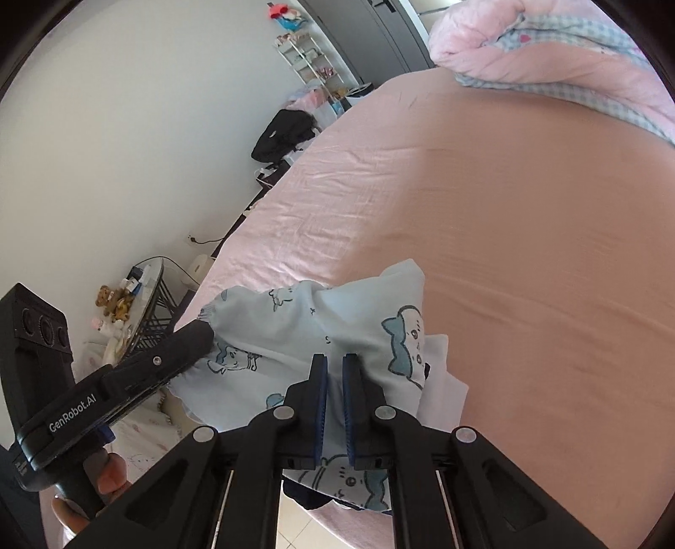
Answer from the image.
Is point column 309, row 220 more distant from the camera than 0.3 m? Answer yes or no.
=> yes
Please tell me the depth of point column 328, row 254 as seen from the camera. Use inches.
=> 15.8 in
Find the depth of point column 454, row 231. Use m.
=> 0.309 m
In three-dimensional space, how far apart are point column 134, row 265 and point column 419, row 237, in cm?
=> 166.5 cm
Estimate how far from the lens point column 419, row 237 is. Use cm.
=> 33.3 cm
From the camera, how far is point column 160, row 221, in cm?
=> 136.0 cm
